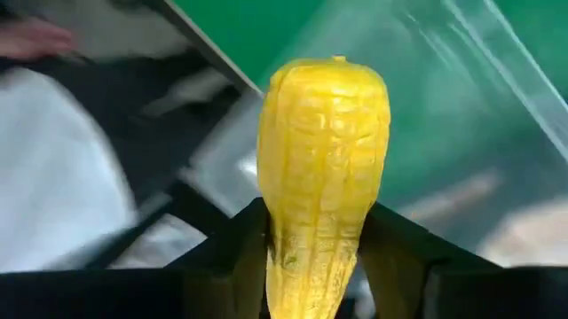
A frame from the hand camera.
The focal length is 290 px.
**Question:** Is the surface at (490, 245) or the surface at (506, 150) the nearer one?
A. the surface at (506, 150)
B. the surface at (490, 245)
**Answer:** A

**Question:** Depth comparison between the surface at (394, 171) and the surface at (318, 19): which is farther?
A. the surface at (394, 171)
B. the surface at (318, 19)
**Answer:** A

